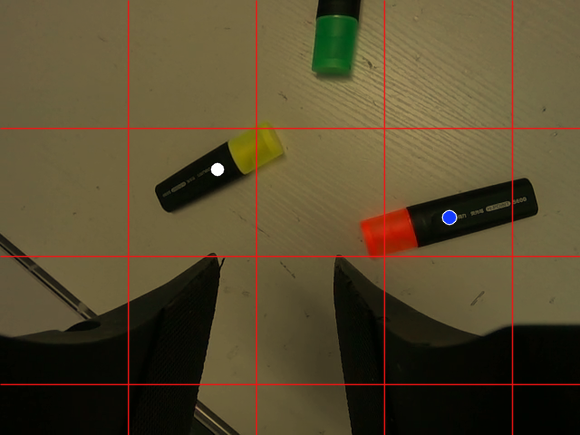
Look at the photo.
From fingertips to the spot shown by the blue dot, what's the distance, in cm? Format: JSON {"estimate_cm": 12.8}
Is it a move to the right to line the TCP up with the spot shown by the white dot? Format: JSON {"estimate": false}
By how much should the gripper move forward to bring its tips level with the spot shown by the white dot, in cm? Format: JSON {"estimate_cm": 10.8}
